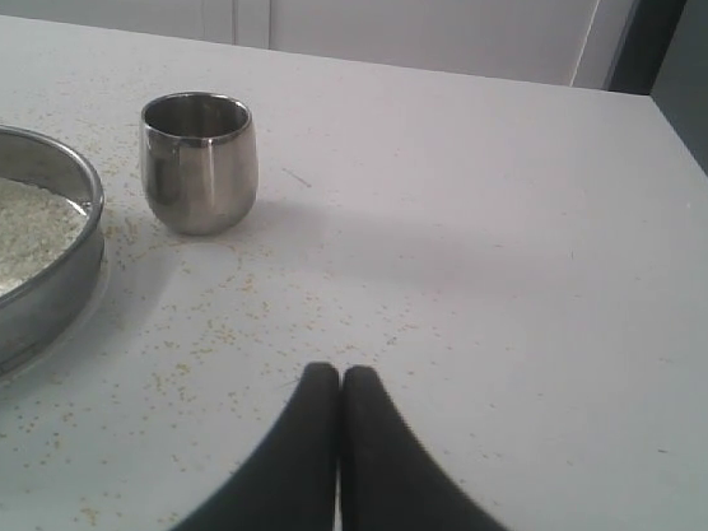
Prompt: What's the distance from my viewpoint to the small steel cup @ <199, 161> (centimetres)? Format: JSON
Response: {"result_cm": 36.5}

Prompt: Estimate how far the sieve @ <24, 310> lies from the small steel cup @ <199, 161> in the physical scene. (in centimetres) Format: JSON
Response: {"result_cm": 12.5}

Prompt: distance the surface at <311, 273> and the surface at <136, 84>
(in centimetres) Format: JSON
Response: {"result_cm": 32.4}

